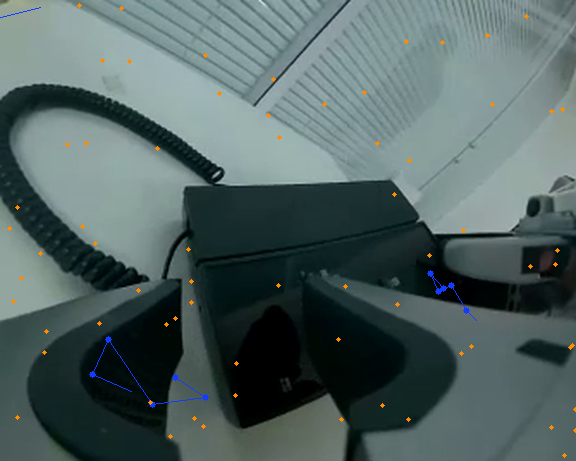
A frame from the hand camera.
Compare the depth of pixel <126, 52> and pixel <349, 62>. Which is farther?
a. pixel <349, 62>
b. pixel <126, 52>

a

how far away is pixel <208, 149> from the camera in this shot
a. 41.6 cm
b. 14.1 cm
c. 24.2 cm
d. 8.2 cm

c

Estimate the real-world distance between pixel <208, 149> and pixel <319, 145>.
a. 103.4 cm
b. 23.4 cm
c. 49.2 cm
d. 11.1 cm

c

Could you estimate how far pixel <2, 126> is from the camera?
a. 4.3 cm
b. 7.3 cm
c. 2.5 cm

b

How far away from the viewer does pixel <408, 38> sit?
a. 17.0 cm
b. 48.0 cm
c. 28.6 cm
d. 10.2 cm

b

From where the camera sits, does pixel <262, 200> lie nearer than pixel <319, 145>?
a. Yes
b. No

a

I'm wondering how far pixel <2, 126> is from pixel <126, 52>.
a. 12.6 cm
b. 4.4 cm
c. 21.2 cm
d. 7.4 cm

c

